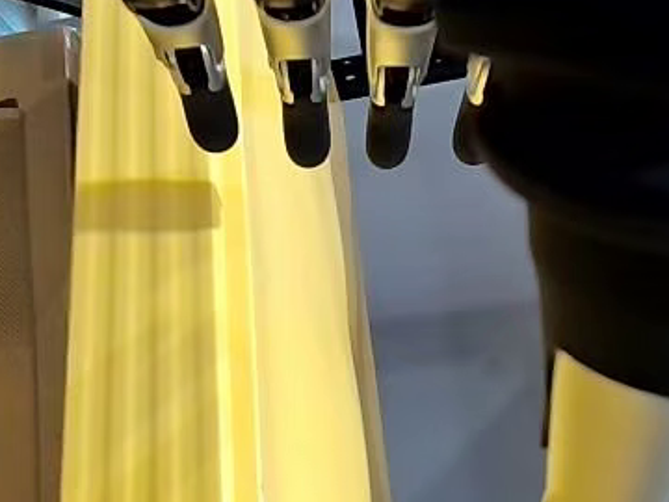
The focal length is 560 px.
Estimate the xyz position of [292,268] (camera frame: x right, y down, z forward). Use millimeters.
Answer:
(-18, 8, 246)

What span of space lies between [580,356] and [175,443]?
122 millimetres

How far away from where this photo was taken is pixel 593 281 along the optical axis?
0.06 meters

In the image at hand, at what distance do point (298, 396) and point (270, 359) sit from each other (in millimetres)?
37

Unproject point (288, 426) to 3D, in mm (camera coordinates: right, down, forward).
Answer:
(-16, 62, 196)

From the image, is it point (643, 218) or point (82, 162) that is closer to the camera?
point (643, 218)

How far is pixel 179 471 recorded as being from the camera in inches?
5.92

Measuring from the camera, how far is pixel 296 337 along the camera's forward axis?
234mm

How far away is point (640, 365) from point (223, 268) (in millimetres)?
135

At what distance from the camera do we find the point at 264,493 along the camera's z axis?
154 mm

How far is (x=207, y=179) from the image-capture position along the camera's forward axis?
0.610ft

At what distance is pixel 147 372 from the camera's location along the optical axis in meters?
0.16

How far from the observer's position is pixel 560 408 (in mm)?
69

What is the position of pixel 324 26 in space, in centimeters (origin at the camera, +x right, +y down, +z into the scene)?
(-0.2, -5.3, 13.9)

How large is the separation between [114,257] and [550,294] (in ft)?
0.48

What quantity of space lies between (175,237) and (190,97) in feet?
0.17

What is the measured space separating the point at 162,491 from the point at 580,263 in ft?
0.43

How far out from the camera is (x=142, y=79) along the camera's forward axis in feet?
0.67

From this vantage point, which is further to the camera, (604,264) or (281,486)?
(281,486)

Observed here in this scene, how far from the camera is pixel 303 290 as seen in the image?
0.848 ft

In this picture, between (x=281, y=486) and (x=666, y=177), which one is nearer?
(x=666, y=177)
